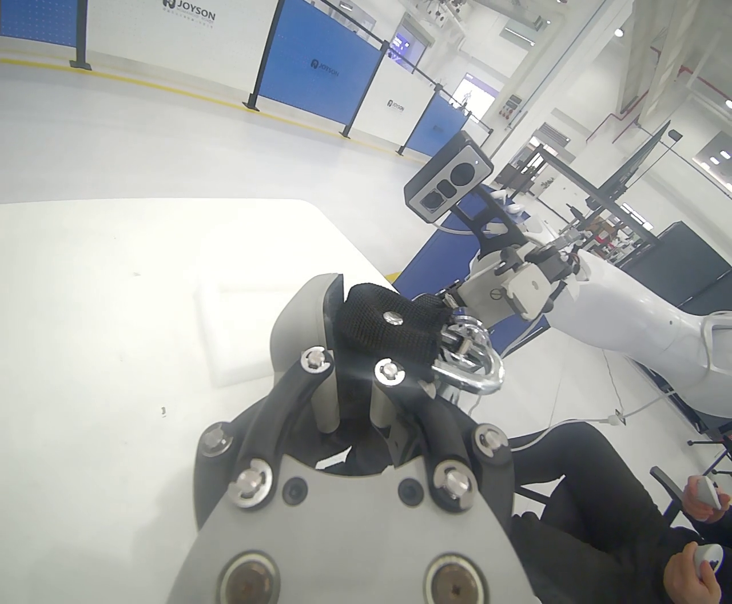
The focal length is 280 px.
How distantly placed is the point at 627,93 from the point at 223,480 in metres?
6.922

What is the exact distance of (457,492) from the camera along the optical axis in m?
0.060

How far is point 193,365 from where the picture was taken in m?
0.337

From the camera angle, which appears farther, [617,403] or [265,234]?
[617,403]

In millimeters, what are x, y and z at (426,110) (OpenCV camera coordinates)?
(1183, -3192, 4452)

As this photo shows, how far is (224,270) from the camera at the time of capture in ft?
1.533

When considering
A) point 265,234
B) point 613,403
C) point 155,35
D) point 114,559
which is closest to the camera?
point 114,559

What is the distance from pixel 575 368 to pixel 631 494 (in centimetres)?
259.0

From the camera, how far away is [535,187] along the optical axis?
4.898 m

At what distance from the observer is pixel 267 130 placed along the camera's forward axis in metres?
2.789

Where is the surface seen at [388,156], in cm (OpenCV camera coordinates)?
(54.7, -243.9, 453.4)

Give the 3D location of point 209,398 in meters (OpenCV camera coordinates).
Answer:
(-0.174, 0.114, 0.321)

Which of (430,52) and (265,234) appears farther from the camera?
(430,52)

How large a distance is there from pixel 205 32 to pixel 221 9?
0.239 m

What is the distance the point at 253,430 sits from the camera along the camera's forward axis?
0.242ft

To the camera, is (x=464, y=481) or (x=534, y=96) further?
(x=534, y=96)

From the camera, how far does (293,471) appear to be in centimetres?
6.6

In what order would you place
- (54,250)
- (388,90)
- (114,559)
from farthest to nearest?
(388,90) → (54,250) → (114,559)

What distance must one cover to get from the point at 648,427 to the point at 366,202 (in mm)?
3793

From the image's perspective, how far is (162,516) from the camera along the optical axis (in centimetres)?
23.2

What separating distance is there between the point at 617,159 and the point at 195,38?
641.1cm

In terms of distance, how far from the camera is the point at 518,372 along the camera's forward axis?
214.0cm
